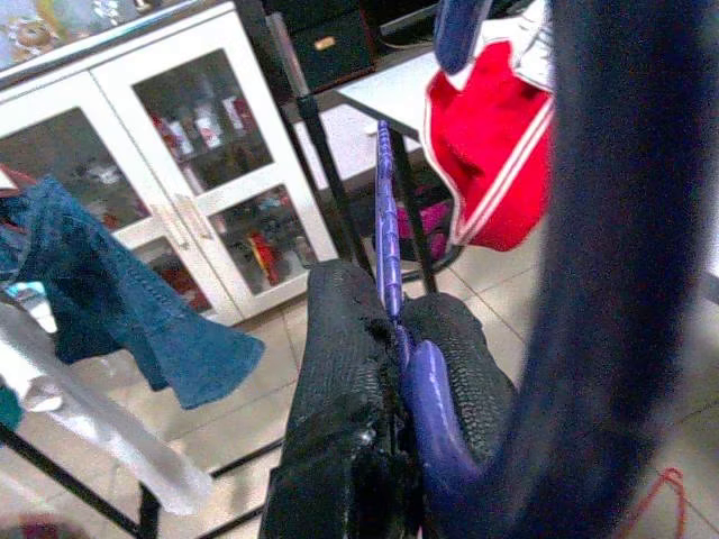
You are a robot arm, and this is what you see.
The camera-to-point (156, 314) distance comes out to 616 mm.
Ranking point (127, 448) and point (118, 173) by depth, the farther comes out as point (118, 173).
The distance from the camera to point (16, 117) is 1010 mm.
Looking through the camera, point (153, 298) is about 613 mm away.
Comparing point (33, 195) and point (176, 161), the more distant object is point (176, 161).
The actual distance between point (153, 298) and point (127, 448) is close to 314 mm.
